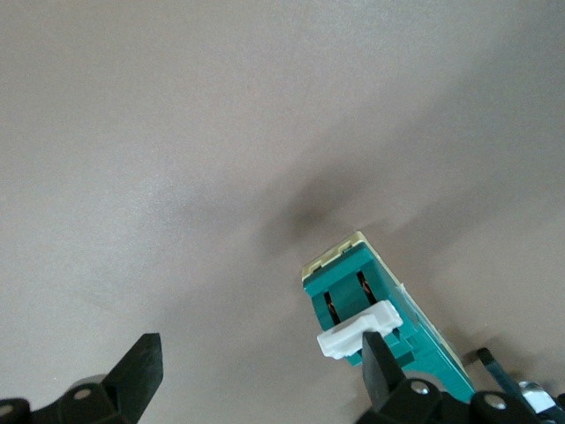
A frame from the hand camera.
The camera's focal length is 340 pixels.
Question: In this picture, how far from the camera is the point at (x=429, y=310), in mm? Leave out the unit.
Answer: 220

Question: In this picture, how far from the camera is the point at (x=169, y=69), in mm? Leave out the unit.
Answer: 189

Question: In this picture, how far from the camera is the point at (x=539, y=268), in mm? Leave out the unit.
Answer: 205

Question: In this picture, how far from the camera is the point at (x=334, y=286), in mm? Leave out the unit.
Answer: 191

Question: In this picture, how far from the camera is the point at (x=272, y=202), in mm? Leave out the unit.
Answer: 207

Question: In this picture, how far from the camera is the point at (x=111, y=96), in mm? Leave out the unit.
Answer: 196

